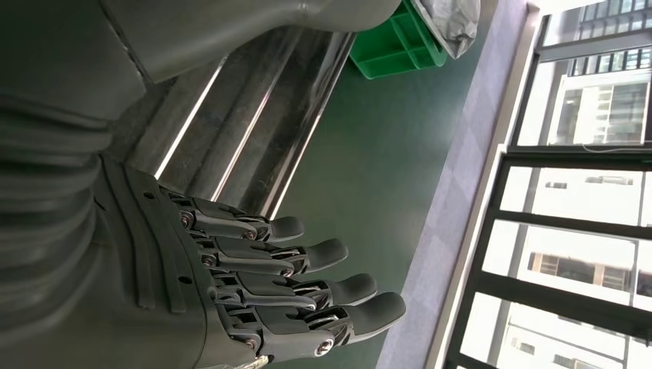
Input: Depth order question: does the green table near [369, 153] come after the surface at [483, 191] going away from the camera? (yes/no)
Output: no
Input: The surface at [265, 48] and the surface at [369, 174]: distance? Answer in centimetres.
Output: 27.9cm
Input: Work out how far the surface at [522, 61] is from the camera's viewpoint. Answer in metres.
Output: 3.056m
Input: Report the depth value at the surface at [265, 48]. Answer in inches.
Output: 10.5in
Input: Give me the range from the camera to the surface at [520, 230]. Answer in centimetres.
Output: 264.0cm
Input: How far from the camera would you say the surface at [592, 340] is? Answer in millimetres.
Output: 2093mm
